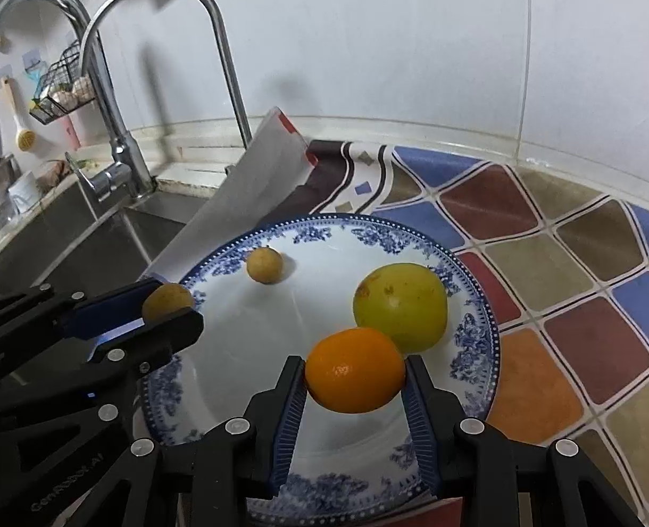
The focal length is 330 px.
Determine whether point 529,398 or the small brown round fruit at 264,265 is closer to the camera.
Pretty sure it's point 529,398.

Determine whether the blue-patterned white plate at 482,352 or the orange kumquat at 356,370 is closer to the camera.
Pretty sure it's the orange kumquat.

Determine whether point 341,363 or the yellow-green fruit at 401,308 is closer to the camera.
Pretty sure it's point 341,363.

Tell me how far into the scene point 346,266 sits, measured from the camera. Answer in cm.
About 23.1 centimetres from the camera.

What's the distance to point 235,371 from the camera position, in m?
Roughly 0.182 metres.

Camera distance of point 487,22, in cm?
It's 18.2 centimetres away.

